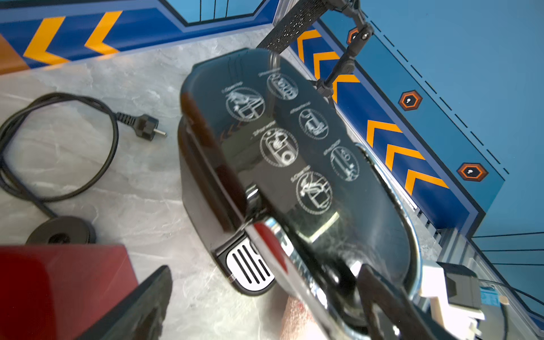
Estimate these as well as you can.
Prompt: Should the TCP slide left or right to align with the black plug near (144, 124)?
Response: Confirmed: left.

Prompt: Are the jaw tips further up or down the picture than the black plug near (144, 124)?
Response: The jaw tips are further down in the picture.

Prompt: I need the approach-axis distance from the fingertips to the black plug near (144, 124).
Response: 23.8 cm.

